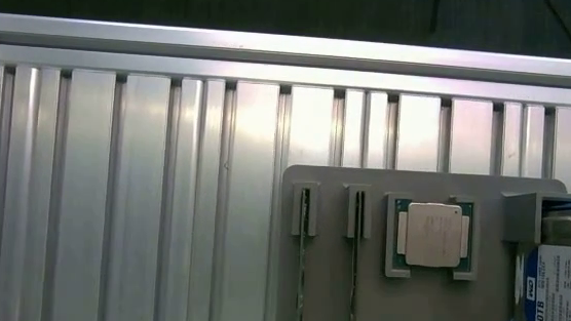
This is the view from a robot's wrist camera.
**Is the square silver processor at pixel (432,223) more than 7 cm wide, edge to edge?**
no

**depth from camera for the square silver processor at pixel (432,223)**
About 27.6 cm.

